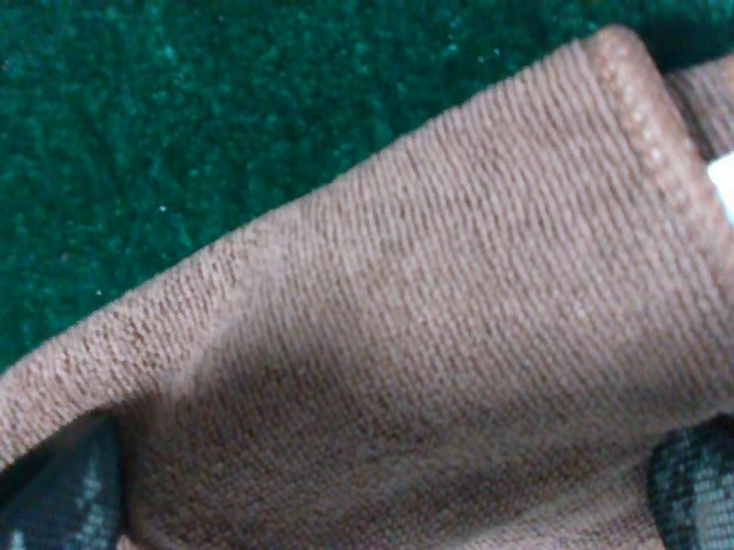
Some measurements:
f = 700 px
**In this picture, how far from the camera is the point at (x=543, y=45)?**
About 109 mm

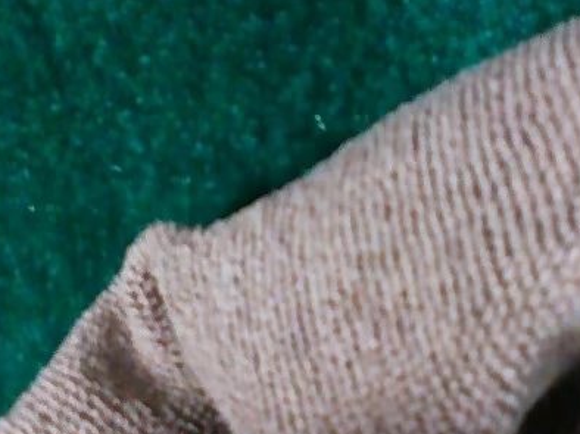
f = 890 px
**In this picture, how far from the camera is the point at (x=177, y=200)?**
About 139 mm

